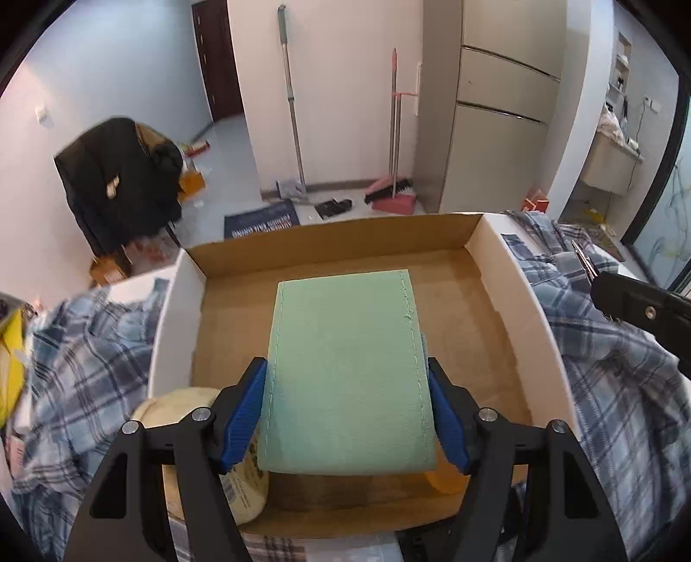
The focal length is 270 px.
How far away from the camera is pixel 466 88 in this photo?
716mm

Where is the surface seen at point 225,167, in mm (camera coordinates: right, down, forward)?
(-1057, -1093, 1981)

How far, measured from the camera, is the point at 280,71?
0.952 metres

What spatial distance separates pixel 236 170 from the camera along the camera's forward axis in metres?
1.918

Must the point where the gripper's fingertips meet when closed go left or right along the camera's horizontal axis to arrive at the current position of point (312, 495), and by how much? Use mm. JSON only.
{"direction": "left", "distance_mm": 18}

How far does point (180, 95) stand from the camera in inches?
81.61

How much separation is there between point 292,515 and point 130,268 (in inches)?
69.82

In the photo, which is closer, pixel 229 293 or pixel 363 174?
pixel 229 293

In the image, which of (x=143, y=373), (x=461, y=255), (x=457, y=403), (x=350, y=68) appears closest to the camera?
(x=457, y=403)

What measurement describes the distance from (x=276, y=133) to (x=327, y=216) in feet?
1.850

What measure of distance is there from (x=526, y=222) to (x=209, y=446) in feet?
1.141

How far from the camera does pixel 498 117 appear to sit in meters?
0.792

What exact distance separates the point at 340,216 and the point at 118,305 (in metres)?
1.325

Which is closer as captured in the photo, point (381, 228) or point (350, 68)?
point (381, 228)

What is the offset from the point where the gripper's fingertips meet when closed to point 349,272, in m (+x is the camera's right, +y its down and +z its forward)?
(0.003, -0.050, 0.077)

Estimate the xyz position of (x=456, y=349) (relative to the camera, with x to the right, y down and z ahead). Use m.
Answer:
(0.077, 0.040, 0.170)

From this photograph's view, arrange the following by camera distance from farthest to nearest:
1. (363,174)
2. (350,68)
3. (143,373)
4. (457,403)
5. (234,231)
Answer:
(363,174)
(234,231)
(350,68)
(143,373)
(457,403)

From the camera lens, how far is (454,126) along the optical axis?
0.865 metres

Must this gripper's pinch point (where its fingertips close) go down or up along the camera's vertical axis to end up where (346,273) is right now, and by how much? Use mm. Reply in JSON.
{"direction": "up", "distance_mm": 49}

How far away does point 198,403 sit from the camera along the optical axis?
9.4cm

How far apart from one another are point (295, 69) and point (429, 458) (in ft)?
4.860

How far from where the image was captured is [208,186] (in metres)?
1.794

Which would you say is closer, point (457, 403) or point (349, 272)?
point (457, 403)

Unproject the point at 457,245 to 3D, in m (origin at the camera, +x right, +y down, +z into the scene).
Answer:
(0.097, -0.040, 0.213)

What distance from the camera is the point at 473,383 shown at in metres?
0.155

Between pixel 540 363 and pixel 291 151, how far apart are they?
5.026ft

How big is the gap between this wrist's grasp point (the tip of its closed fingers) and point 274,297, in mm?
91
